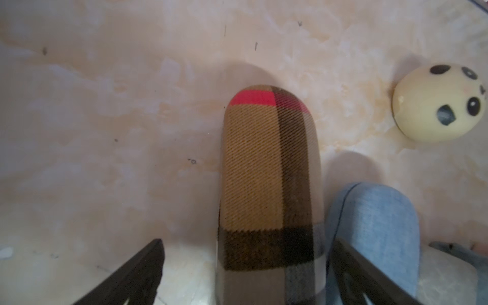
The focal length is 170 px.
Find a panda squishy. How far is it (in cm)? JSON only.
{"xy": [439, 106], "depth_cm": 13.8}
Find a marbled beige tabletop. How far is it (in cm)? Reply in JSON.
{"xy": [106, 106], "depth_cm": 10.3}
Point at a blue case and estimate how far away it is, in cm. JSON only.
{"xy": [375, 224], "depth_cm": 11.0}
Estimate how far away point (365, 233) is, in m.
0.108
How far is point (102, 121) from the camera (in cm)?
10.2
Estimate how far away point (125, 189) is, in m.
0.102
